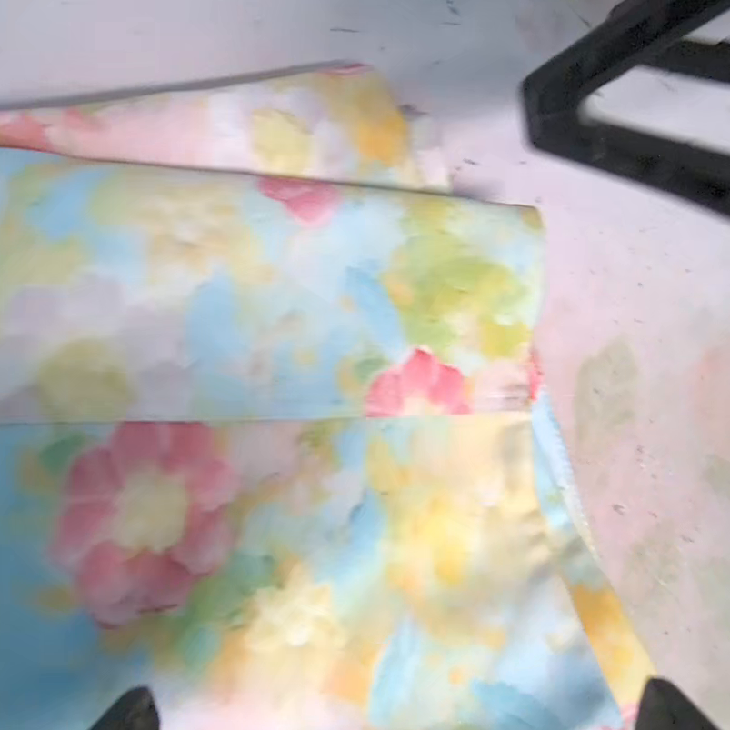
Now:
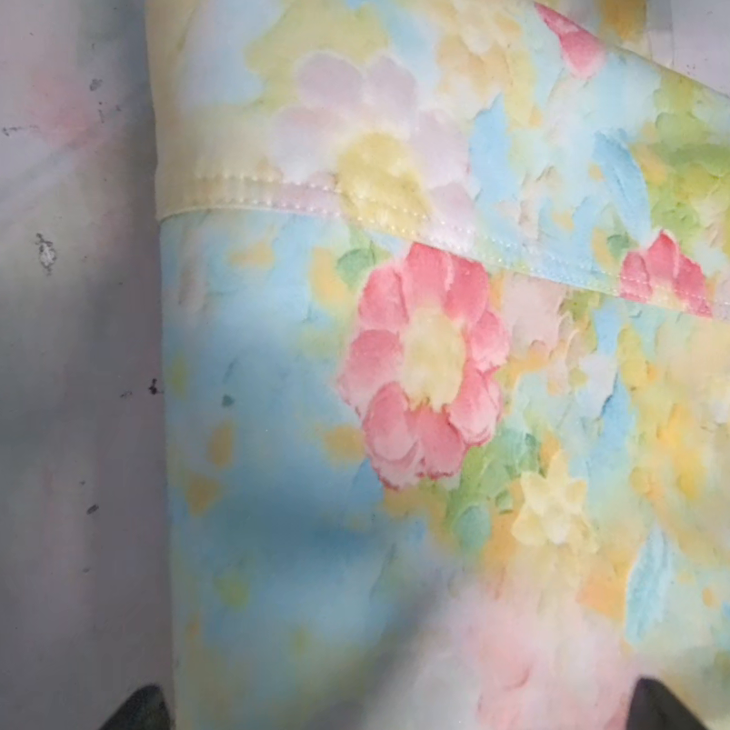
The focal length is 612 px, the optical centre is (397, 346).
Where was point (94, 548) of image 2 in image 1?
out of view
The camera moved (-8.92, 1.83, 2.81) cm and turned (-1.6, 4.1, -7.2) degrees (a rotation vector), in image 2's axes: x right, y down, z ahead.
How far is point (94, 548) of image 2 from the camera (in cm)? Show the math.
In image 1: out of view, so can't triangulate
Estimated depth ≈ 12.8 cm
